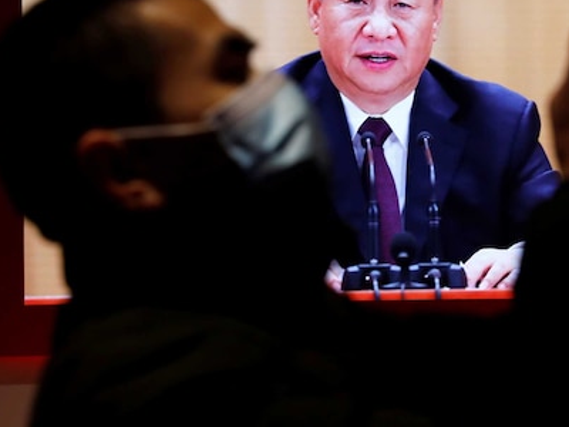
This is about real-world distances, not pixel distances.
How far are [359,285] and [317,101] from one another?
0.85 metres

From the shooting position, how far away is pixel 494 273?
6431 mm

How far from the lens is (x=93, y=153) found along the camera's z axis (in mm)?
1026

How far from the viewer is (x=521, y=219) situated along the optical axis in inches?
256

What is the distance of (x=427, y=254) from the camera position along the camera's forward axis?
6.51 metres

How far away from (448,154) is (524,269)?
18.8ft

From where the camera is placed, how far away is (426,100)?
21.7 feet

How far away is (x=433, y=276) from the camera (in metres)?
6.46

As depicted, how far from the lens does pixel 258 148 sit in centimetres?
101

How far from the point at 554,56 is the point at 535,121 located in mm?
305

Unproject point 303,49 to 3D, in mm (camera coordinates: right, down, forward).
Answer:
(86, -734, 6603)

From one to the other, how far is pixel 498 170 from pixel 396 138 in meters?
0.48

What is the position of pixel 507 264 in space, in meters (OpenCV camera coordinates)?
(0.97, 0.22, 6.41)

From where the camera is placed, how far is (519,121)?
259 inches

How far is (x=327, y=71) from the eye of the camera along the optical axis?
662 cm

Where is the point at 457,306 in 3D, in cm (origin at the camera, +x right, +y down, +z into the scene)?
(75, 40, 641)

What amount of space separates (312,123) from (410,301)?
17.9ft

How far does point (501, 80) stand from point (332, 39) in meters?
0.78
